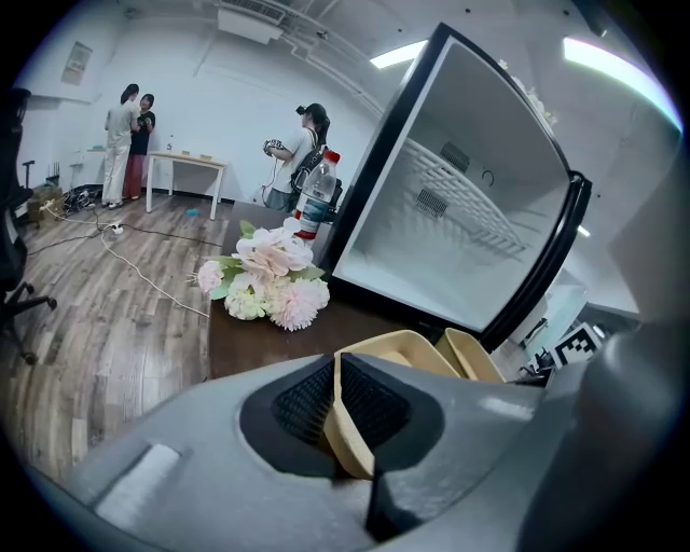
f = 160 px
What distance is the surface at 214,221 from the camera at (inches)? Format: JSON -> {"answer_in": 71.4}
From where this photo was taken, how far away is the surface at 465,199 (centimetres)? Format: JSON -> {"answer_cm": 26.7}
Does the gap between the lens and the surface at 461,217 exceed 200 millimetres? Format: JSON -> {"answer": true}
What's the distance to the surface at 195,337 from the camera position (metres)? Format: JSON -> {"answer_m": 0.705}
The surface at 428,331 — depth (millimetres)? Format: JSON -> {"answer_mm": 280}
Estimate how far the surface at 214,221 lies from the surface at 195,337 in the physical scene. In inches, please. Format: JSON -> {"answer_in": 69.8}
